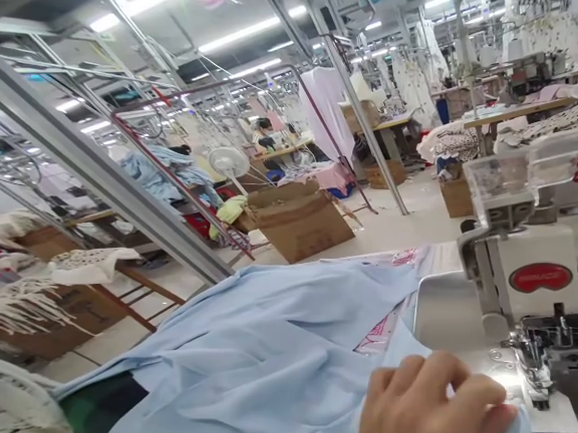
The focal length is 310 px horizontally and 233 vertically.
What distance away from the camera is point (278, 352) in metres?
0.40

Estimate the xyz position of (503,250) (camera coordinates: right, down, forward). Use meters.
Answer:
(0.114, 0.022, 0.147)

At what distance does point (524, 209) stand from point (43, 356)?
323.3 centimetres

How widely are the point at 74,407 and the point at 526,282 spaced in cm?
59.5

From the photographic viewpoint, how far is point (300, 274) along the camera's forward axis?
547 mm

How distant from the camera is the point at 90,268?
181.2 cm

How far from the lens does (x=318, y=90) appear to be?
10.127 feet

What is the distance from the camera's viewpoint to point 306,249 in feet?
8.05

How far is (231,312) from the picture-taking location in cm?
53.1

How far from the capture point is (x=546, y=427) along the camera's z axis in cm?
12.8

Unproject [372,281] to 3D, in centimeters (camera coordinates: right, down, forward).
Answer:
(12.5, 13.4, 47.2)

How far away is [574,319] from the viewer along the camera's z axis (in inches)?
5.12

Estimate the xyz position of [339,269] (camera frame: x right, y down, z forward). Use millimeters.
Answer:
(79, 116, 519)

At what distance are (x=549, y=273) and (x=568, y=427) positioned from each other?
12.8cm

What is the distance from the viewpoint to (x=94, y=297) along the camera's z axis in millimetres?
2629

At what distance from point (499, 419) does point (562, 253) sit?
0.457 ft
